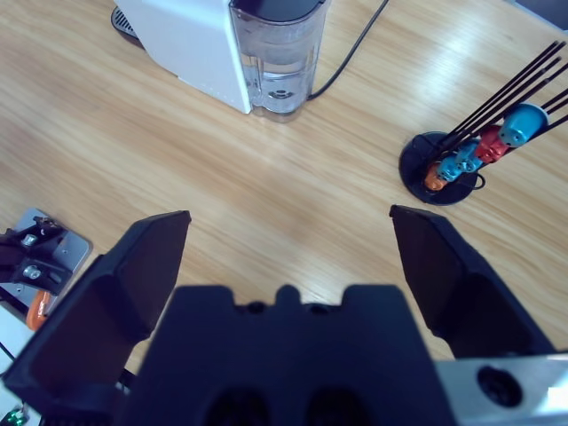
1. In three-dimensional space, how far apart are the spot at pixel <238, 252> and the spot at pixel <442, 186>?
The distance is about 28.3 centimetres.
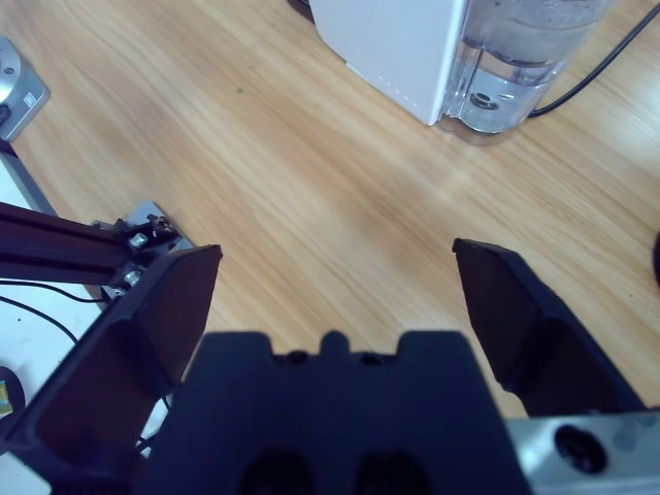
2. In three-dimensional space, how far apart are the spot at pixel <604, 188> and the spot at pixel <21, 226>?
The distance is about 49.0 centimetres.
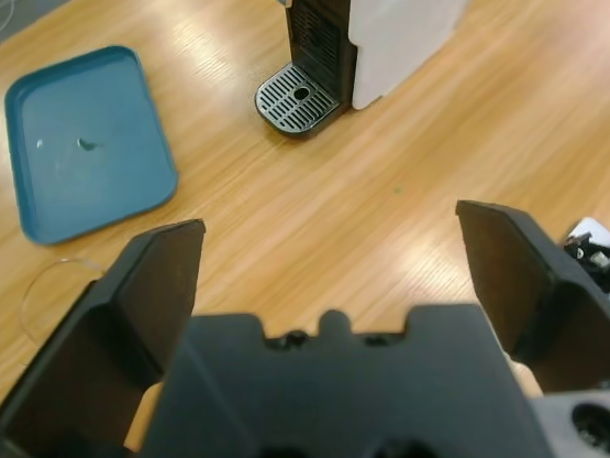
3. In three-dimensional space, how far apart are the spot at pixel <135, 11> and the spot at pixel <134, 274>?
The distance is about 53.7 centimetres.
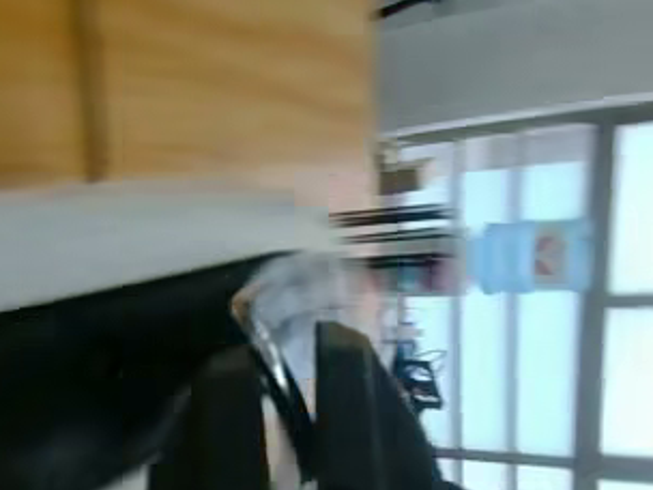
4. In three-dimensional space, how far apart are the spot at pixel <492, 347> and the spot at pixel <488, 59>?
The distance is about 98.0 centimetres.
